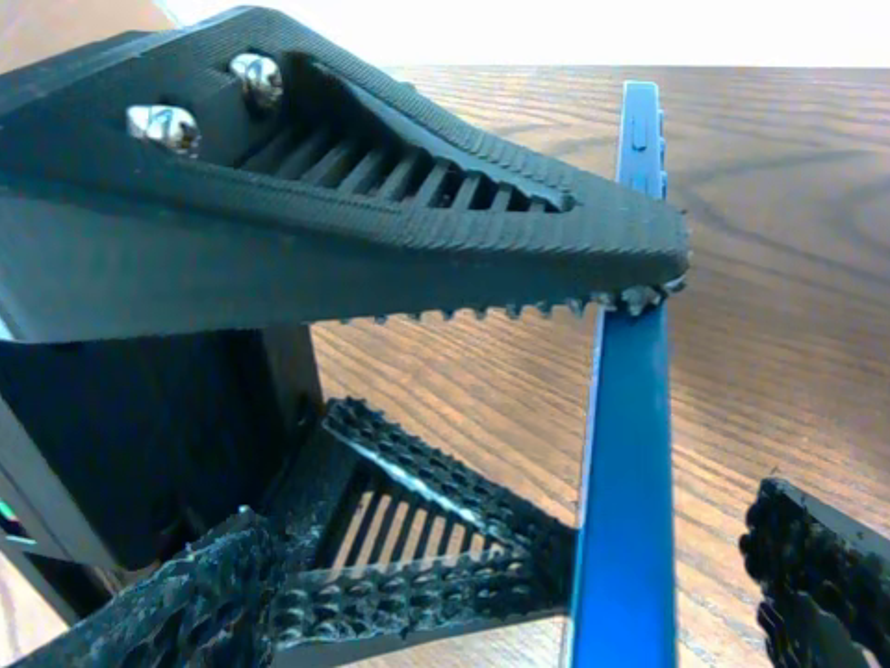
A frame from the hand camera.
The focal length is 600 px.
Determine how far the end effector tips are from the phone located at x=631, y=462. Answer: about 3.7 cm
